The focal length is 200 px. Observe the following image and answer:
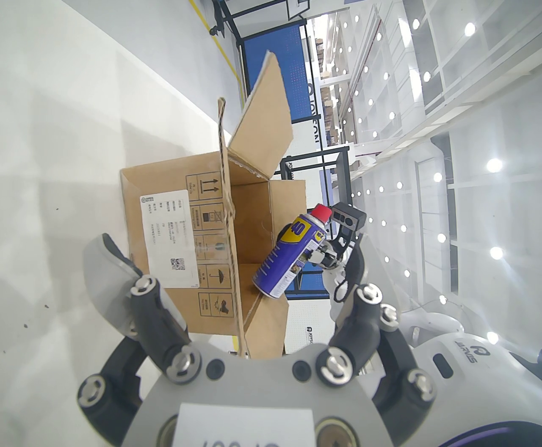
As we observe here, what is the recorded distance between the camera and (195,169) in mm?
244

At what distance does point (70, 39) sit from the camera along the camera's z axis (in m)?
0.215

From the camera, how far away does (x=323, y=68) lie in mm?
4701

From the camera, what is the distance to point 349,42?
4.261 metres

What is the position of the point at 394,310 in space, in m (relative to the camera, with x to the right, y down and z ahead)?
(0.055, 0.034, 0.080)

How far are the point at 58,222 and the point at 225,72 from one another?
3.096 m

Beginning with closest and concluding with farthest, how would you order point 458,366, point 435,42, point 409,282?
point 458,366 → point 435,42 → point 409,282

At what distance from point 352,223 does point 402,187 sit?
18.625 ft

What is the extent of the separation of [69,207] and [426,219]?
5726 mm

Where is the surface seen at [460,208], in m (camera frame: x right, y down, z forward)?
(3.879, -0.368, 3.657)

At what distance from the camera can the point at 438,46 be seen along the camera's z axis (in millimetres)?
2933

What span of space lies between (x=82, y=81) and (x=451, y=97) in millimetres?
4936

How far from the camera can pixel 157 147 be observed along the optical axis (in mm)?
357

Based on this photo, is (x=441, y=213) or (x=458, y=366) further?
(x=441, y=213)

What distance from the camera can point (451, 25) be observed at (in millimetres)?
2603

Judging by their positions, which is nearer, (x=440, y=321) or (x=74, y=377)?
(x=74, y=377)

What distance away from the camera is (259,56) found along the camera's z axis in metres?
3.126

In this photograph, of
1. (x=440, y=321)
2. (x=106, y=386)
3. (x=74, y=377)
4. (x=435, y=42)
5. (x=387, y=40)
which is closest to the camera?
(x=106, y=386)

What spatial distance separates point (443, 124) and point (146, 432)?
5473 mm

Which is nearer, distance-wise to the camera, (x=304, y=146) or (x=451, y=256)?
(x=304, y=146)

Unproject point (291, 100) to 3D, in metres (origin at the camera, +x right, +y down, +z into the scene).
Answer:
(0.503, -1.968, 3.100)

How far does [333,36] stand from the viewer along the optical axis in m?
4.203

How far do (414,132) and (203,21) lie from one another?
4.051 metres
